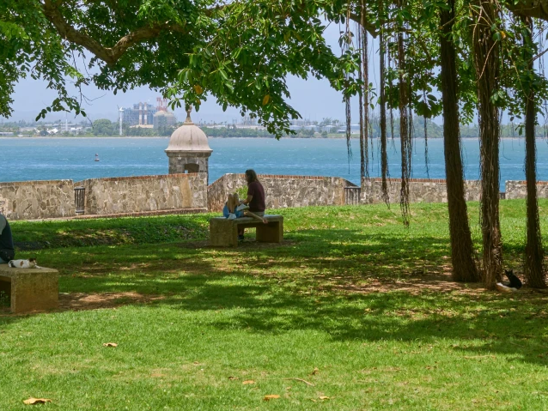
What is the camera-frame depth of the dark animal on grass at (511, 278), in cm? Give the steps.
Opposite edges: (496, 283), (522, 283)
Actual size parallel to the image plane ≈ 33.0 cm
Size in the image = 522 − 496 = 26 px
Focal length ≈ 890 px
Distance = focal length × actual size ÷ size in the image = 890 × 33.0 ÷ 26 = 1129.6 cm
